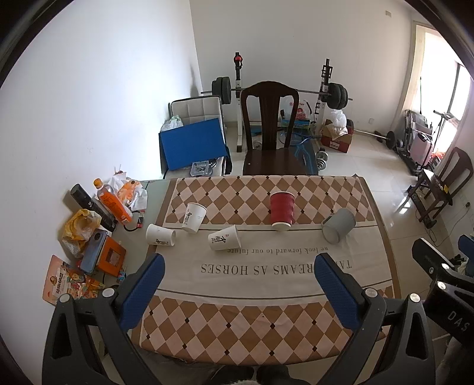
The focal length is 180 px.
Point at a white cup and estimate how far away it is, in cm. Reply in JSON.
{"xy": [195, 214], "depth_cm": 59.1}
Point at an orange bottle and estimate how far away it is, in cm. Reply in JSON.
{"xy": [106, 195], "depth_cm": 51.2}
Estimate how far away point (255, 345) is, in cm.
37.6
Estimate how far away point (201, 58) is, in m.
1.69
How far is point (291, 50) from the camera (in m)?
1.53
